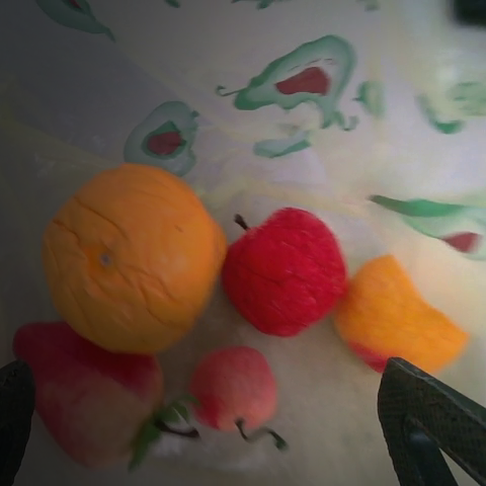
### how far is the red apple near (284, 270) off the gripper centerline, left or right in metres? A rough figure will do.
right 0.04

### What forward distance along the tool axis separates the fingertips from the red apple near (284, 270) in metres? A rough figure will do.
0.09

